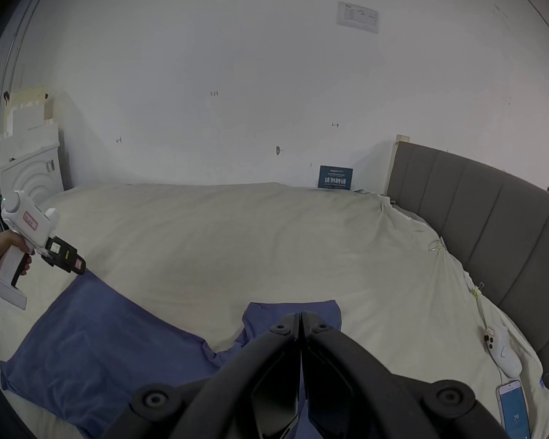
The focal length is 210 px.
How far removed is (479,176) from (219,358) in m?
0.72

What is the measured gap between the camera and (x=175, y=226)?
60.1cm

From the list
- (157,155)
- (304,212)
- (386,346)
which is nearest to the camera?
(386,346)

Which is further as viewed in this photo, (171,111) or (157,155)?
(157,155)

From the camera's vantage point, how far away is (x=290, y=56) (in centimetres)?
79.9

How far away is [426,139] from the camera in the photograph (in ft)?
2.98

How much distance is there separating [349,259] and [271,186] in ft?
1.97

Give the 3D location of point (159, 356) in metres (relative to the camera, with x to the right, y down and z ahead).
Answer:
(-0.185, 0.205, 0.243)

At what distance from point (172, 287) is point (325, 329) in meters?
0.39

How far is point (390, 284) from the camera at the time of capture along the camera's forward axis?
0.38 meters

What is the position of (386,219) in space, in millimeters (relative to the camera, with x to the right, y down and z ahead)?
(395, -2, 659)

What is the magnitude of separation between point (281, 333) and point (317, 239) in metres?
0.49

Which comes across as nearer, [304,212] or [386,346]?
[386,346]

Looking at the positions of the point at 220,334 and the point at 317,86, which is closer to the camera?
the point at 220,334

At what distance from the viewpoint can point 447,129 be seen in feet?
2.81

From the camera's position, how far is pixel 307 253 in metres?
0.50

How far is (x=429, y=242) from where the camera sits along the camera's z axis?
496 mm

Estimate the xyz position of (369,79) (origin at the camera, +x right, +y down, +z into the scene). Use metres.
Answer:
(0.449, -0.715, 0.812)

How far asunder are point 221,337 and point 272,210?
0.49 meters

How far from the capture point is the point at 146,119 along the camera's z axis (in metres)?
0.94

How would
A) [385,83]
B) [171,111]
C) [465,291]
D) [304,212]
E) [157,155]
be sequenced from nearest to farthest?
1. [465,291]
2. [304,212]
3. [385,83]
4. [171,111]
5. [157,155]

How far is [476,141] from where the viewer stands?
849mm

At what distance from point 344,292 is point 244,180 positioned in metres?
0.83
